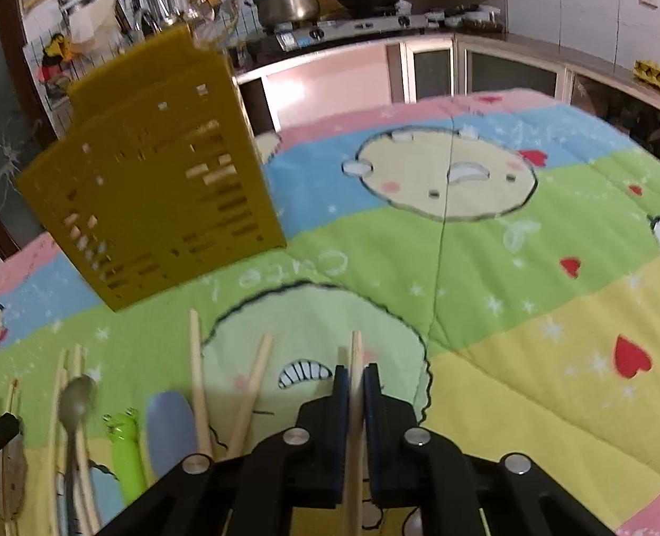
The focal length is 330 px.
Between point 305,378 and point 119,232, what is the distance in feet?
0.489

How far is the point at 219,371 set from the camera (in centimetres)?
15.7

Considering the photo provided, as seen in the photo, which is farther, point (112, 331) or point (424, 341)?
point (112, 331)

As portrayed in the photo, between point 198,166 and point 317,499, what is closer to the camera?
point 317,499

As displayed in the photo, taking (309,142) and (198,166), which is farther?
(309,142)

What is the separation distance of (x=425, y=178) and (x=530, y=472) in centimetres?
21.8

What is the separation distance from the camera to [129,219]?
0.573ft

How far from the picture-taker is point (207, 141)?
163 mm

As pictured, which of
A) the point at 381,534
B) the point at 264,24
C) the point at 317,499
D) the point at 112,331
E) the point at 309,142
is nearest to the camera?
the point at 317,499

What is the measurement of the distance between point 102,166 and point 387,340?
18.5cm

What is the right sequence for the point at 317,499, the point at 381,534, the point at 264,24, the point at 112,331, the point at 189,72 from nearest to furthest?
the point at 317,499 → the point at 381,534 → the point at 189,72 → the point at 112,331 → the point at 264,24

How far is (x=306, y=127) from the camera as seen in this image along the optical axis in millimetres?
339

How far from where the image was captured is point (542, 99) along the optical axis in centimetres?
32.0

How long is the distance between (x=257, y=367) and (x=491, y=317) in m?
0.119

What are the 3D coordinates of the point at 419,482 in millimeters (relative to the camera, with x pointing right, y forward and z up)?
(19, 59, -48)

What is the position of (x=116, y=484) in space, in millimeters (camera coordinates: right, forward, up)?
(-119, 117, -112)

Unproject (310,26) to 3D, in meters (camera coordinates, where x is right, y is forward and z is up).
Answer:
(-0.091, 0.962, 0.894)

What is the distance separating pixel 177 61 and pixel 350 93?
113.6 cm

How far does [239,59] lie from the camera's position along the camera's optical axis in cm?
116.6

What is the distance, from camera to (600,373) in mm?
108

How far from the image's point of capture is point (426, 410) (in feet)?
0.412

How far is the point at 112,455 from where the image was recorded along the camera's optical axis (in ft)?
0.416

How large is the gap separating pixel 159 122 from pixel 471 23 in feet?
5.937
